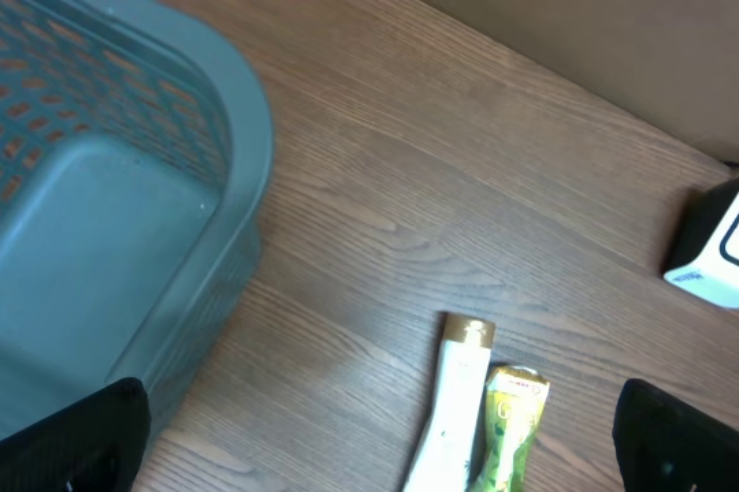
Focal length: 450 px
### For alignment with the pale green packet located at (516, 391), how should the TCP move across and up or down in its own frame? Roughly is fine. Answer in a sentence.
It's 5 inches right and 9 inches down.

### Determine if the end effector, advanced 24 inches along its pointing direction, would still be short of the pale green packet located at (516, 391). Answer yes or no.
no

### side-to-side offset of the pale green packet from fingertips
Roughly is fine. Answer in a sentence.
I'd say 5 inches right.

